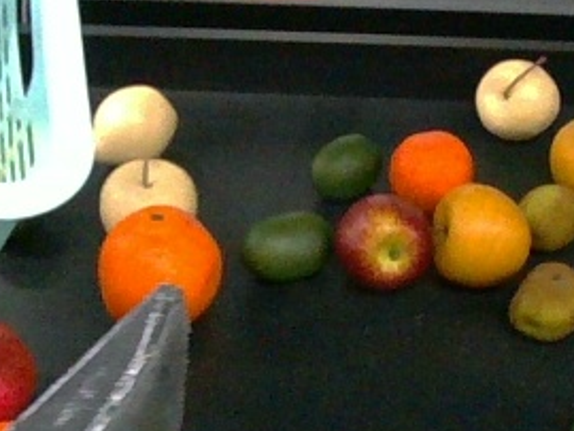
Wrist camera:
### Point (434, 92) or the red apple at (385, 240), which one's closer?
The red apple at (385, 240).

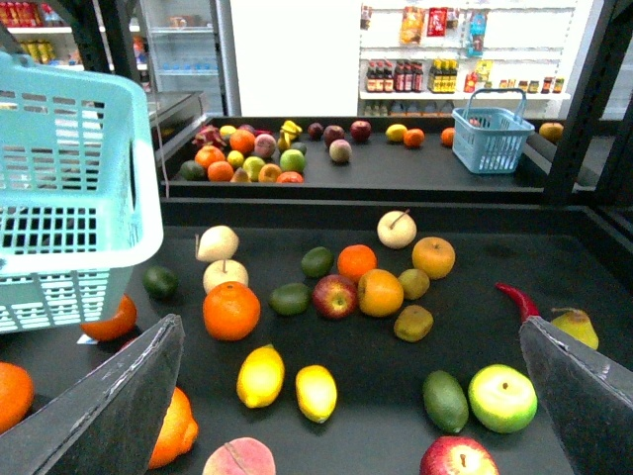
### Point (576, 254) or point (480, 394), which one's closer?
Point (480, 394).

